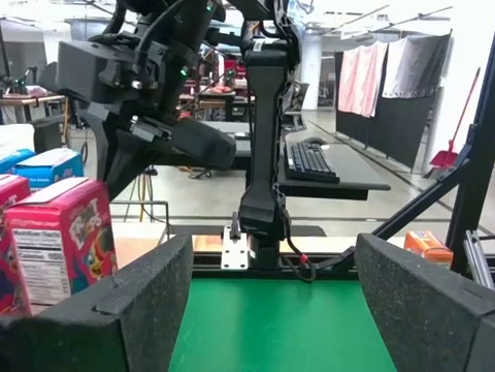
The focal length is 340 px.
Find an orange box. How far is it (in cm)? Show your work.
Position in the image: (424, 244)
Edges: (407, 235), (451, 256)
Span in the image = √((451 - 407)² + (256 - 235)²) = 49 px
Actual span ≈ 7.2 cm
Distance from the camera = focal length × actual span / span in the image = 340 × 7.2 / 49 = 50.0 cm
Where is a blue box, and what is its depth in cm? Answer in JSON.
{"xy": [55, 165], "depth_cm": 34.1}
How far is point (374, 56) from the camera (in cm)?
501.5
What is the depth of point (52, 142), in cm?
373.9
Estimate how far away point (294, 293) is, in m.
0.580
